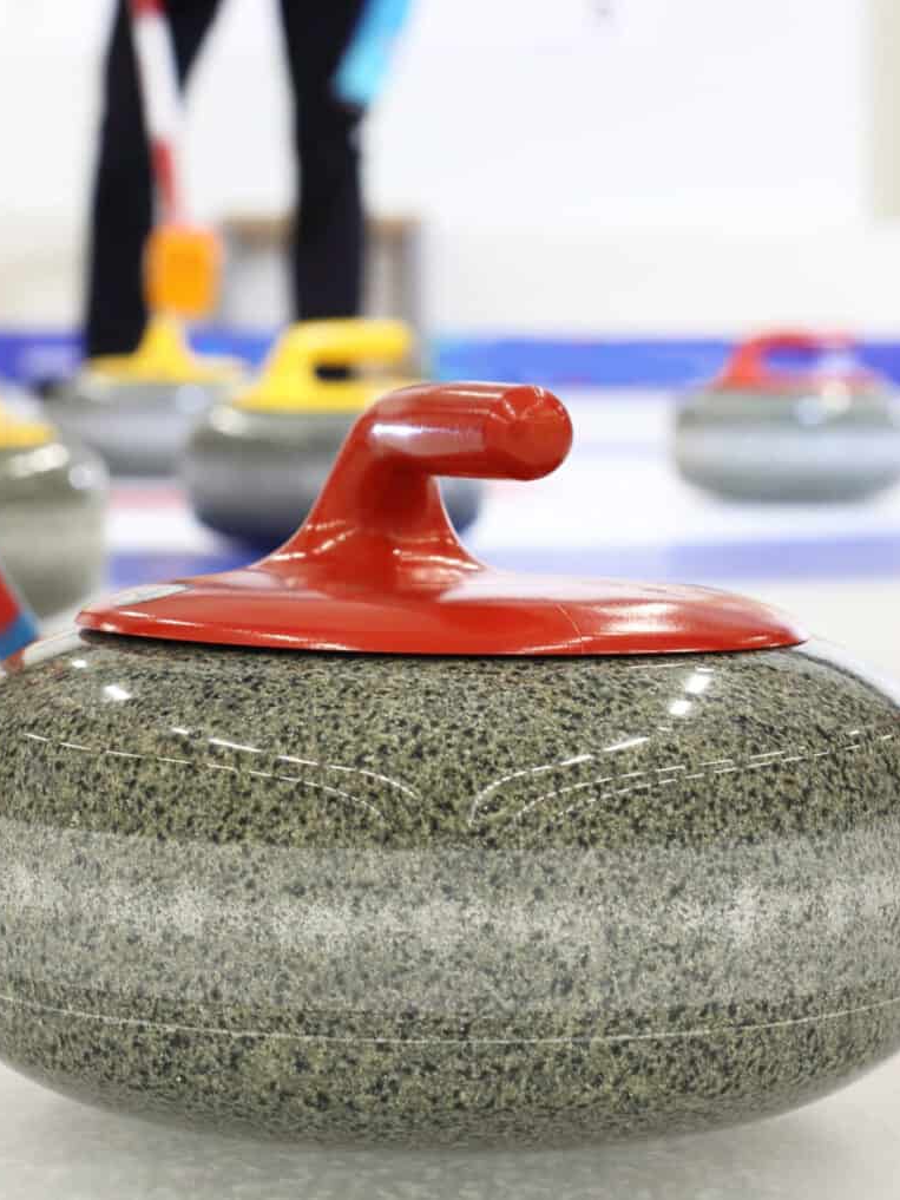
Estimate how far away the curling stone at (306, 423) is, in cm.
285.7
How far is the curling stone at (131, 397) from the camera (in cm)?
401.6
